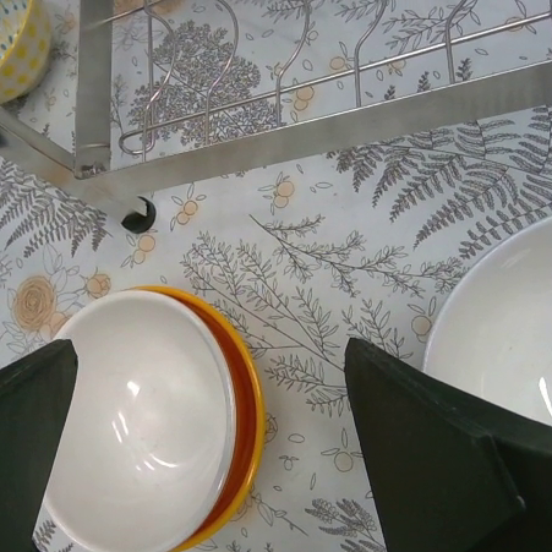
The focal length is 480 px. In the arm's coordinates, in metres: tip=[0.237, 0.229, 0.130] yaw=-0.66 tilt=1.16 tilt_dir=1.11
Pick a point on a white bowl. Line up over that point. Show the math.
White bowl: pixel (143, 458)
Spot straight below the gripper: (304, 374)
Error right in the picture ≈ -0.081 m
Error up in the picture ≈ -0.043 m
Picture right, in the arm's axes = (cos(yaw), sin(yaw)) = (cos(-0.66), sin(-0.66)) = (0.790, -0.613)
Picture up, in the arm's axes = (-sin(yaw), cos(yaw)) = (0.613, 0.790)
Move = error right · picture right + error up · picture up = -0.081 · (0.790, -0.613) + (-0.043) · (0.613, 0.790) = (-0.090, 0.016) m
New position = tip + move = (0.237, 0.229) + (-0.090, 0.016) = (0.147, 0.245) m
Length of the move = √((-0.090)² + 0.016²) = 0.091 m
Lined up to begin with (within 0.02 m)? 0.091 ≥ 0.02, so no
